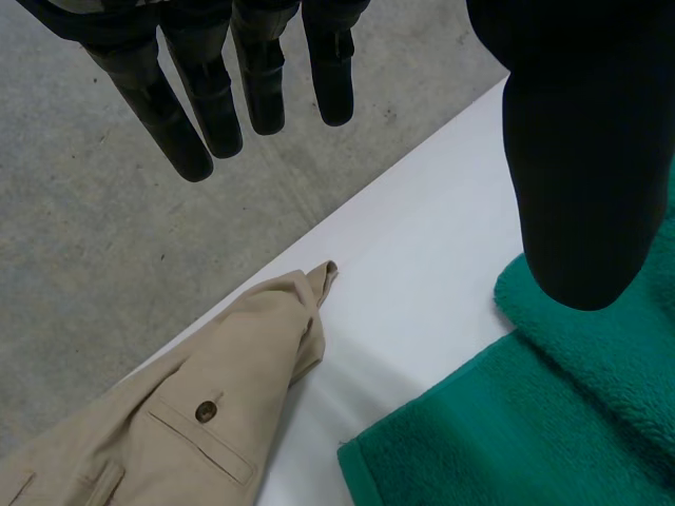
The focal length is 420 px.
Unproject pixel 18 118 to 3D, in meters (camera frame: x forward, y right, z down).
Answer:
(0.456, -0.356, -0.154)

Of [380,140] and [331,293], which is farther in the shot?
[380,140]

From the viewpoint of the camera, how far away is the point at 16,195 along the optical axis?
46.8 centimetres

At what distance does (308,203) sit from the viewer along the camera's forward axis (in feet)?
2.121

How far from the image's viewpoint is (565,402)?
21.1cm

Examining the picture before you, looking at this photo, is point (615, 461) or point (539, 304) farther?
point (539, 304)

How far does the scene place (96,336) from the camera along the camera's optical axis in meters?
0.531

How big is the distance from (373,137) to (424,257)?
0.346 metres

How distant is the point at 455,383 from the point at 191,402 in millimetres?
190

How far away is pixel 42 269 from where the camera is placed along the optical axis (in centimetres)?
48.9

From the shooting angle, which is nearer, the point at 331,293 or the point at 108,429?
the point at 108,429

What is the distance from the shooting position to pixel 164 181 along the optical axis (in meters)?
0.540

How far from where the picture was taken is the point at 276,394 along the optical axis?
11.53 inches

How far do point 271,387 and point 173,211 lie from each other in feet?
1.137

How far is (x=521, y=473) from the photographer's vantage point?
193mm

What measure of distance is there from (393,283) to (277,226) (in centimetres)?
28.9

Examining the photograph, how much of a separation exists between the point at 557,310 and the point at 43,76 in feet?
1.844

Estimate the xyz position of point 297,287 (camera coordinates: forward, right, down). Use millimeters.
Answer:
(414, -40, 31)

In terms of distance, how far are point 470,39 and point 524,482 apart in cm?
75.8

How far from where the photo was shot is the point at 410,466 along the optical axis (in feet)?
0.729

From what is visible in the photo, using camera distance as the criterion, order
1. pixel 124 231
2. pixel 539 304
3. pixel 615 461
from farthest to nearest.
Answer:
pixel 124 231
pixel 539 304
pixel 615 461

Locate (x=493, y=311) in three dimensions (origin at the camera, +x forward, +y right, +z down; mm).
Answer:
(292, 109, 39)

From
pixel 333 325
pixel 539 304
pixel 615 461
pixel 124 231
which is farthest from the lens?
pixel 124 231
